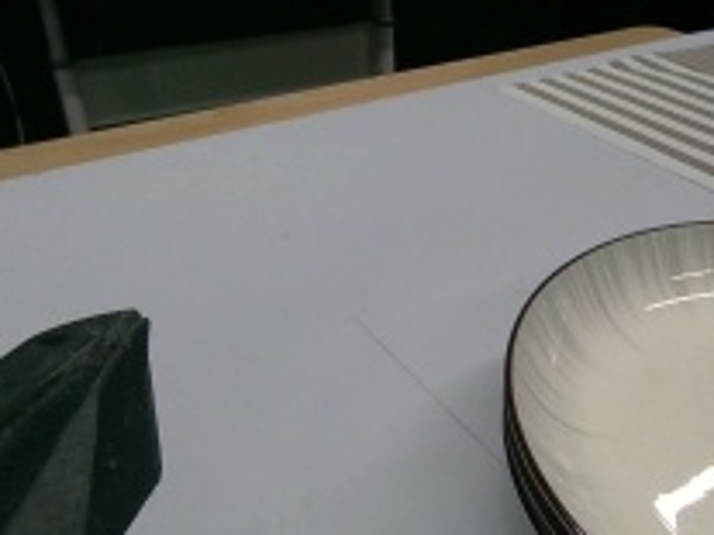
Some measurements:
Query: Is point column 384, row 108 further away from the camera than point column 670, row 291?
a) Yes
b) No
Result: a) Yes
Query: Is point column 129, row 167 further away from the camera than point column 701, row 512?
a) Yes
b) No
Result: a) Yes
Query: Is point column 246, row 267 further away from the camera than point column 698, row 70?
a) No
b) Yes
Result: a) No
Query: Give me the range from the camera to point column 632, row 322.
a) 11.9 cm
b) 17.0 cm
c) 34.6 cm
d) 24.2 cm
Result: d) 24.2 cm
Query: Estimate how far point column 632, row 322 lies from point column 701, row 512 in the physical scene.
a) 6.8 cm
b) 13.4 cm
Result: a) 6.8 cm
